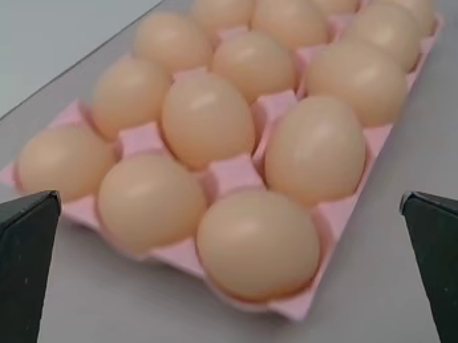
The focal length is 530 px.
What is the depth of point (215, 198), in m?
0.20
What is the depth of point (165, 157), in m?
0.20
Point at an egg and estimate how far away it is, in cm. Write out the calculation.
Location: (256, 237)
Endpoints: (197, 245), (320, 245)
Size in the image = 320 - 197 = 123 px
Actual size ≈ 4.2 cm
Distance from the camera = focal length × actual size / size in the image = 530 × 4.2 / 123 = 18.1 cm
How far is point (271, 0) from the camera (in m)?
0.27
